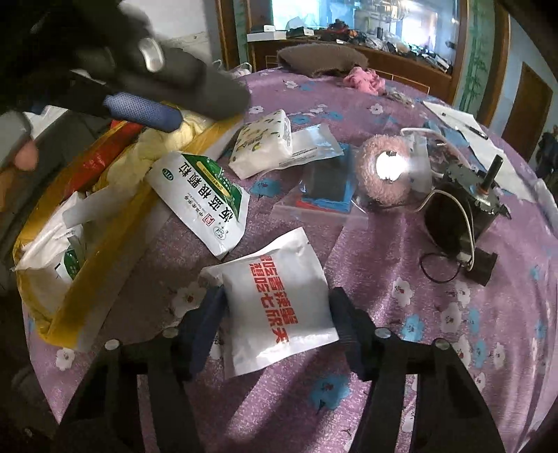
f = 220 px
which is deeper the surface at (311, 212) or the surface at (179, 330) The surface at (311, 212).
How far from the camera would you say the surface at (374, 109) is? 279 mm.
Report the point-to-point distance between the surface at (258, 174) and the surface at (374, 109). 248 mm.
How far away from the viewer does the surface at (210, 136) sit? 174 mm.
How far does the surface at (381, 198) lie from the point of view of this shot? 142 mm.
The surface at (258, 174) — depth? 188 mm.
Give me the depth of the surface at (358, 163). 138 mm.
